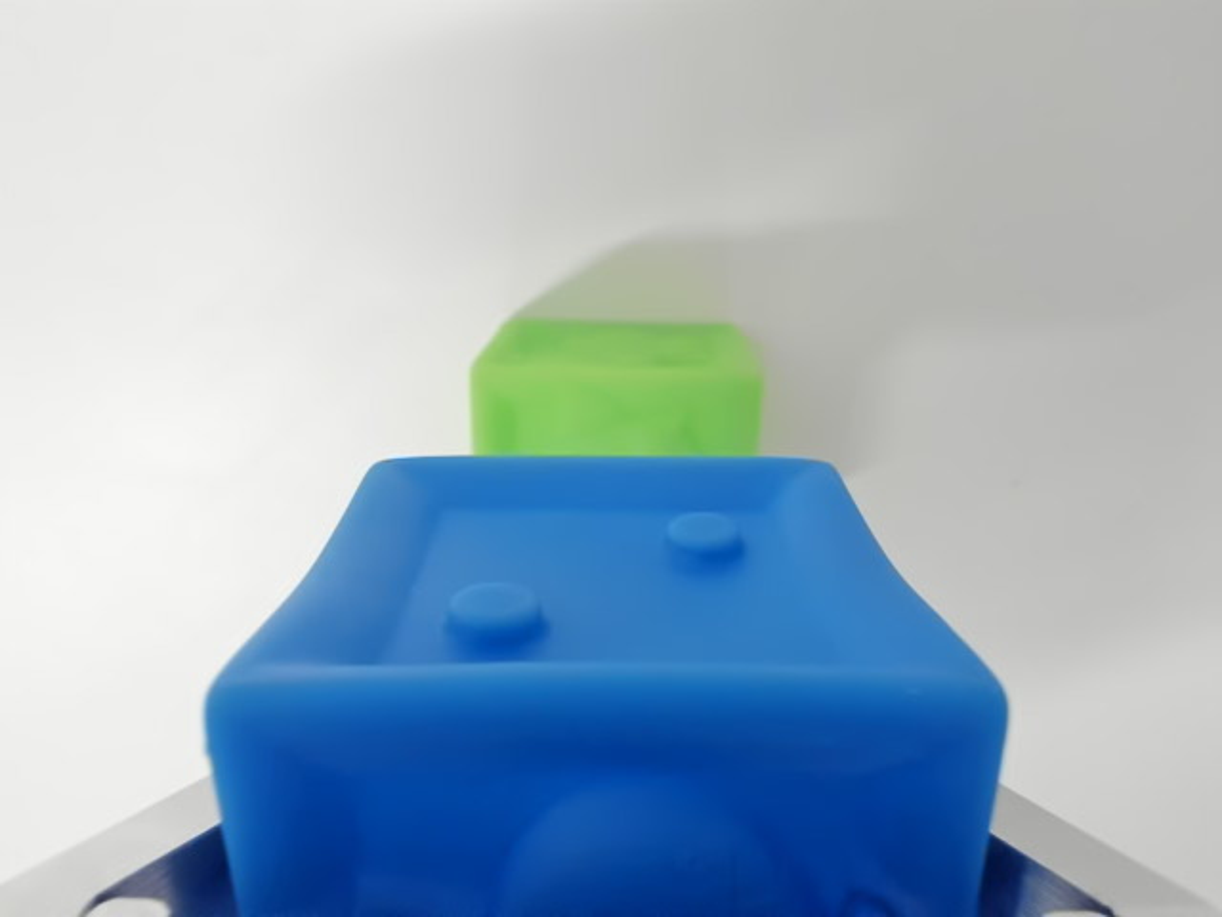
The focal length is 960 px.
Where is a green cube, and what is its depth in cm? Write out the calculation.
Position in the image: (558, 386)
Edge pixels: (472, 386), (760, 386)
Size in the image = 760 - 472 = 288 px
True size: about 5.3 cm
Distance from the camera = focal length * true size / size in the image = 960 * 5.3 / 288 = 17.7 cm
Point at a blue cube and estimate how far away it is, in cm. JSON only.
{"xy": [516, 629], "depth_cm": 7.5}
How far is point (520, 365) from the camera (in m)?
0.18
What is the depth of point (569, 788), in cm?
7.0
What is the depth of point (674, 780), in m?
0.07
